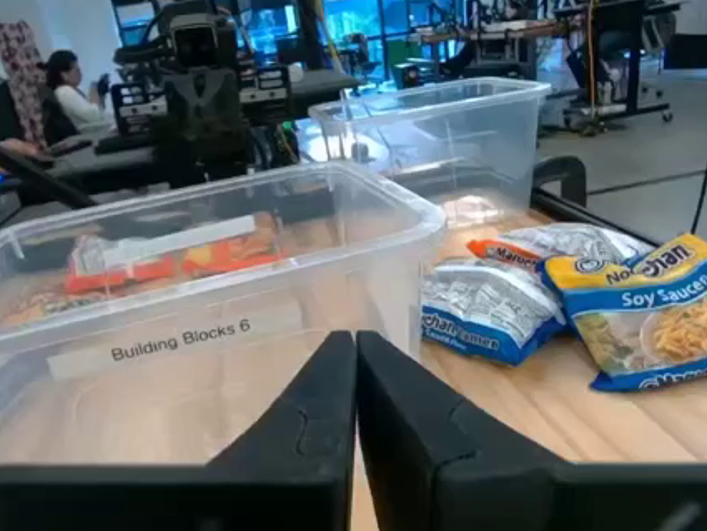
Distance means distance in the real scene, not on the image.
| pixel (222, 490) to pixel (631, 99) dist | 525.9 centimetres. |
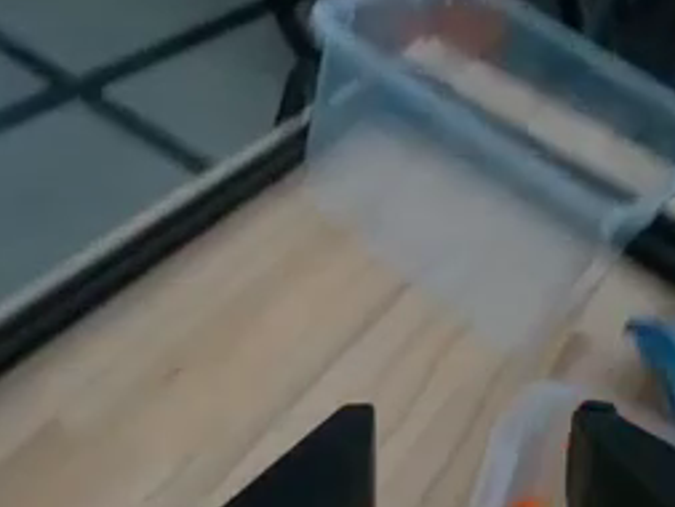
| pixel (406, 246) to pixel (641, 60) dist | 276.3 centimetres. |
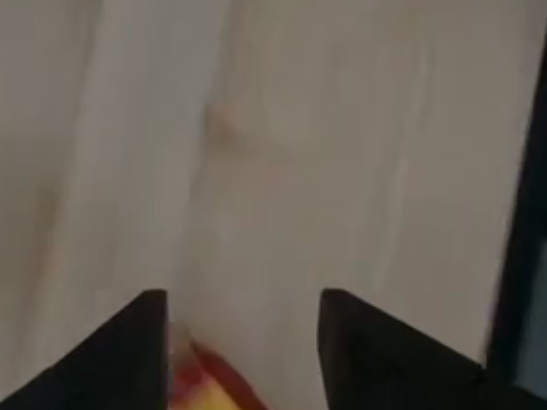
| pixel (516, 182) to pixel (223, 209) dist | 14.4 centimetres. |
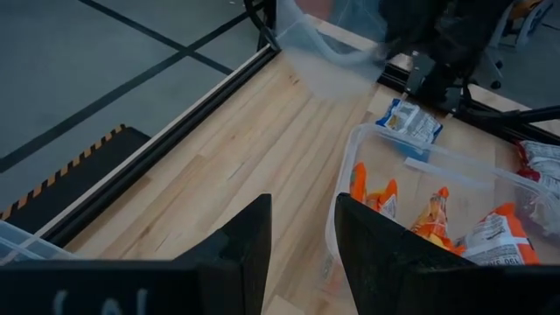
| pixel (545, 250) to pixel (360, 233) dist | 38.2 centimetres. |
